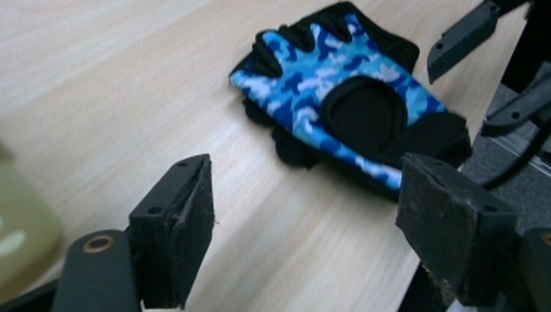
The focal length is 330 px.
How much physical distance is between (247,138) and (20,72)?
0.380 feet

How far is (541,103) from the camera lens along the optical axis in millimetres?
134

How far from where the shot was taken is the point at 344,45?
7.19 inches

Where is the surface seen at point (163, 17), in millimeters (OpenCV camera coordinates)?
(-69, -86, 200)

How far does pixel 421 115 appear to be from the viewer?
16.7 cm

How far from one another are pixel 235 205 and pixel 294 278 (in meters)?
0.041

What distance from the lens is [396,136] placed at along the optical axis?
161 mm

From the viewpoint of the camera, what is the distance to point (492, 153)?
1.183m

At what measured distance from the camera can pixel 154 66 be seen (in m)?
0.180

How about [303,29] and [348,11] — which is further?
[348,11]

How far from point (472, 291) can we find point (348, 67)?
0.133 meters

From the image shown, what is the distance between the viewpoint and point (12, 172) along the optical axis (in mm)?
88

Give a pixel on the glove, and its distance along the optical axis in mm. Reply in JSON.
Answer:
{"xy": [339, 99], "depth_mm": 161}

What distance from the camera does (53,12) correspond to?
184 millimetres

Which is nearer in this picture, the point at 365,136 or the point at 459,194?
the point at 459,194

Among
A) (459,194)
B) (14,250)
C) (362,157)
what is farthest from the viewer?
(362,157)

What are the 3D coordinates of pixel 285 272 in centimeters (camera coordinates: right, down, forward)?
(0.5, 5.0, 13.8)

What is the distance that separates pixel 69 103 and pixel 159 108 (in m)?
0.041
